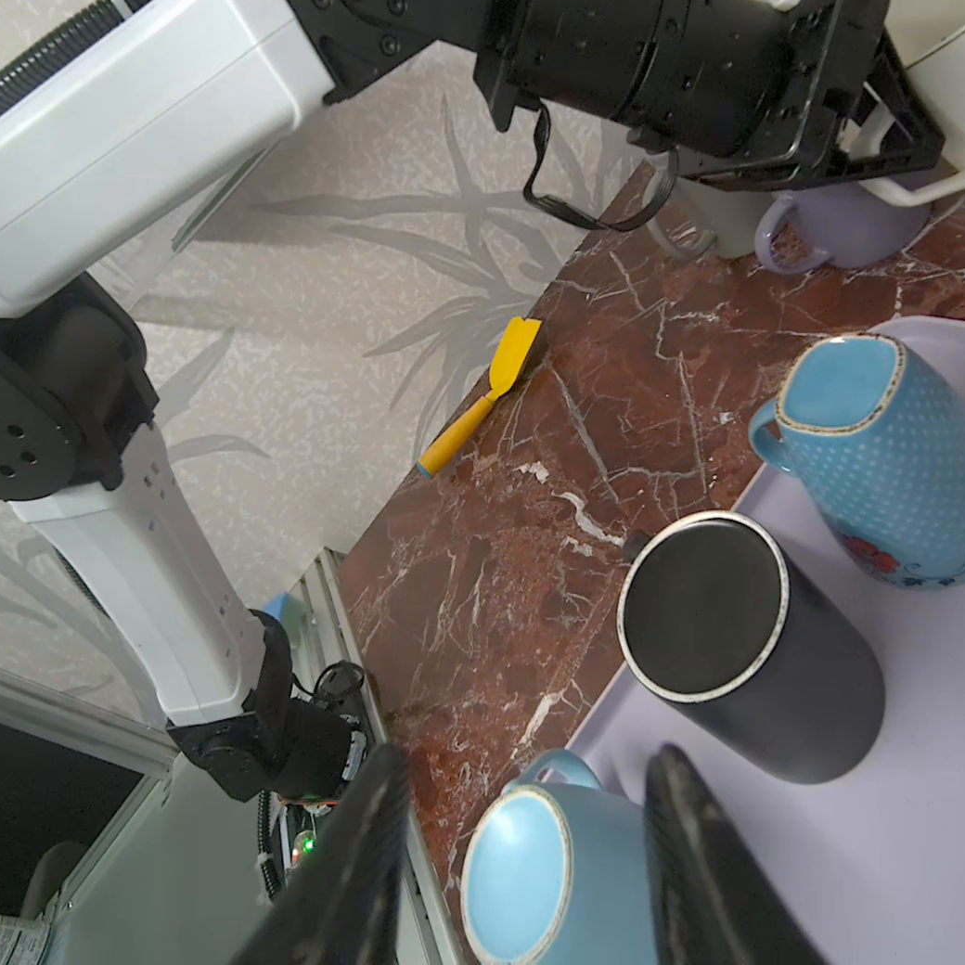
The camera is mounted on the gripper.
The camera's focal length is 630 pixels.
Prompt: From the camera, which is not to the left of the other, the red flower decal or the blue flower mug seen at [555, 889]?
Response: the red flower decal

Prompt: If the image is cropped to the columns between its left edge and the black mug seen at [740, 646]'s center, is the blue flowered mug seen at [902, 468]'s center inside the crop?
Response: no

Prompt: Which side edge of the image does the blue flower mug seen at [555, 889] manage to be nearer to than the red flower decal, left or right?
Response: left

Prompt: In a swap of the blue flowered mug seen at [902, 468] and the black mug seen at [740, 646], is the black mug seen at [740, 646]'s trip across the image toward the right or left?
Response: right

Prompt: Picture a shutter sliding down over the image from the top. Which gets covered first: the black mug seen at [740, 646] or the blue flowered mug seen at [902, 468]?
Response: the blue flowered mug

